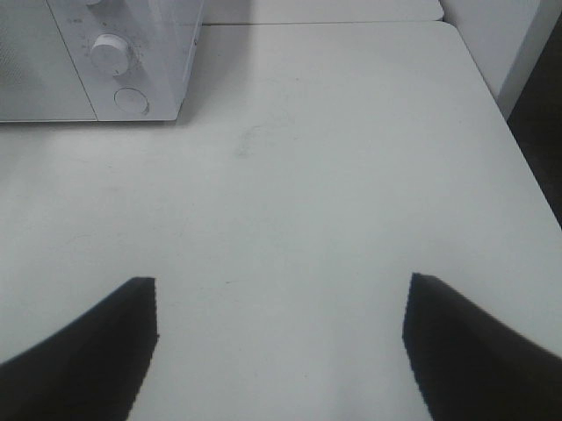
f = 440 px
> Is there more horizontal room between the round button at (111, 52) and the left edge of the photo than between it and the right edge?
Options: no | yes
no
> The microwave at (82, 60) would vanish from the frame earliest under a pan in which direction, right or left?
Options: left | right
right
